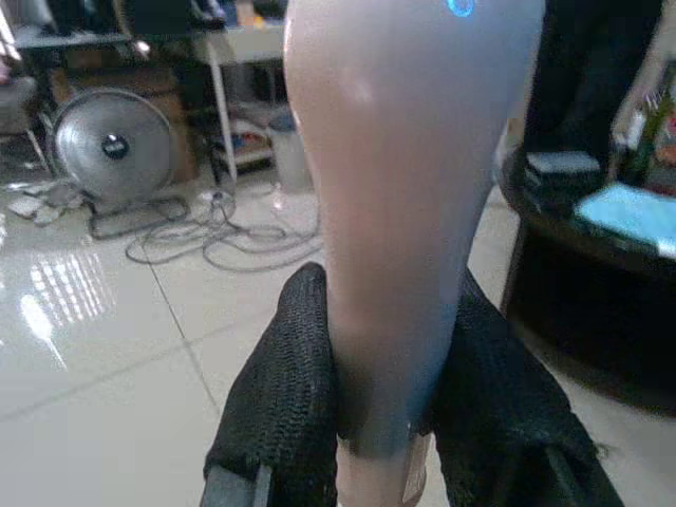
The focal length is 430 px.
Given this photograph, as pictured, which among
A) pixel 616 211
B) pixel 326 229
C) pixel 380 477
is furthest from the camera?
pixel 616 211

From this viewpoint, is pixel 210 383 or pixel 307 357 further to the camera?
pixel 210 383

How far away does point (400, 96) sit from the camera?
0.057 meters

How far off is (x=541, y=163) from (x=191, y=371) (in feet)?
3.144

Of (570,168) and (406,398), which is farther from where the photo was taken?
(570,168)

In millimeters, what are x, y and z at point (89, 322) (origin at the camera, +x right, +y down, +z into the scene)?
(-690, 183, 1171)

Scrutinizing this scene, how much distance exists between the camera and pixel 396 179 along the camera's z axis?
0.060 metres

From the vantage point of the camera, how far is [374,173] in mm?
60

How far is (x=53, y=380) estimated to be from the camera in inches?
39.40

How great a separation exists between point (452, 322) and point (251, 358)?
0.102 ft

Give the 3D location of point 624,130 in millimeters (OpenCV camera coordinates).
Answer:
(682, -303, 1036)

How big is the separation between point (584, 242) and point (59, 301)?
136.8 cm

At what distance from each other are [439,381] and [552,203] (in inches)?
38.05

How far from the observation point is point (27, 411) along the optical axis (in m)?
0.933

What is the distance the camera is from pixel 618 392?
924 millimetres

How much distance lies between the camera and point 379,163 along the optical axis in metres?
0.060

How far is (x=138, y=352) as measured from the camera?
3.516 feet
